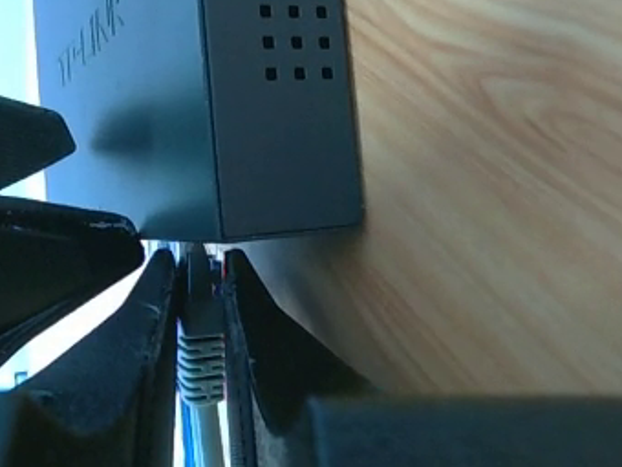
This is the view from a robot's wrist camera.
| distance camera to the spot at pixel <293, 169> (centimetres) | 10.9 |
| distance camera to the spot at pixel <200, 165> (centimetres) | 10.8 |
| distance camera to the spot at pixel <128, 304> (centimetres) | 11.3 |
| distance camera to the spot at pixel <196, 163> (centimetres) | 10.9 |
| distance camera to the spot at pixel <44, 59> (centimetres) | 21.1 |
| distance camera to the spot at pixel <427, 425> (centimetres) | 3.5 |
